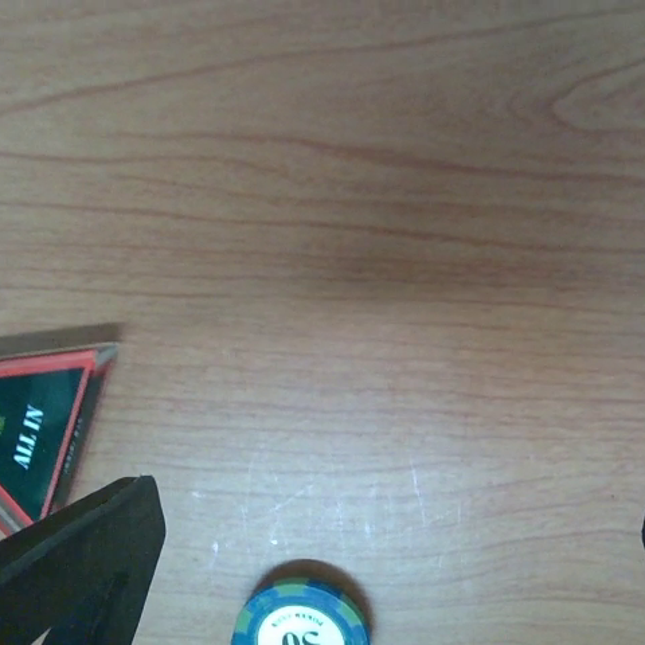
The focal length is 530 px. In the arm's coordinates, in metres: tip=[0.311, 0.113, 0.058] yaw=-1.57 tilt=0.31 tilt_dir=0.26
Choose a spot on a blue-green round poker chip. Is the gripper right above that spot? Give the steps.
Blue-green round poker chip: at (298, 610)
Going straight down, the gripper lands at: (419, 419)
Gap right in the picture ~ -0.034 m
Gap up in the picture ~ -0.056 m
Picture right, in the arm's axes = (cos(yaw), sin(yaw)) = (cos(-1.57), sin(-1.57)) = (0.001, -1.000)
Picture up, in the arm's axes = (-sin(yaw), cos(yaw)) = (1.000, 0.001)
Move = gap right * picture right + gap up * picture up = -0.034 * (0.001, -1.000) + (-0.056) * (1.000, 0.001) = (-0.056, 0.034) m
New position = tip + move = (0.311, 0.113) + (-0.056, 0.034) = (0.255, 0.147) m
Distance to move = sqrt((-0.056)**2 + 0.034**2) = 0.066 m
Lined up (within 0.02 m)? 0.066 >= 0.02, so no
